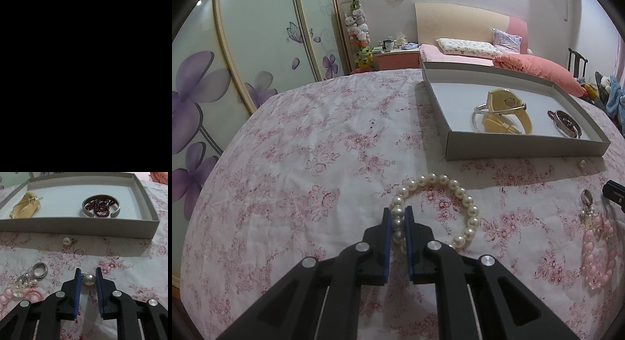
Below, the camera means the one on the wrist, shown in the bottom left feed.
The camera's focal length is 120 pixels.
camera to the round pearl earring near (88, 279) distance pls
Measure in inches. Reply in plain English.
From the viewpoint of this photo, the round pearl earring near (88, 279) is 4.8 in away.
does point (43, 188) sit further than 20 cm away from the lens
Yep
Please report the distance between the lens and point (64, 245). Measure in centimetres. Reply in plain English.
The camera sees point (64, 245) at a depth of 16.2 cm.
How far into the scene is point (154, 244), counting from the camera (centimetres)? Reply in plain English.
Looking through the camera, point (154, 244) is about 14.4 cm away.
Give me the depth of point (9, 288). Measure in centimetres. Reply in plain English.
Point (9, 288) lies at roughly 13.1 cm from the camera.
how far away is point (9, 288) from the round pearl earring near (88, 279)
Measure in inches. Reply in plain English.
Going straight from the round pearl earring near (88, 279) to point (9, 288) covers 4.2 in.
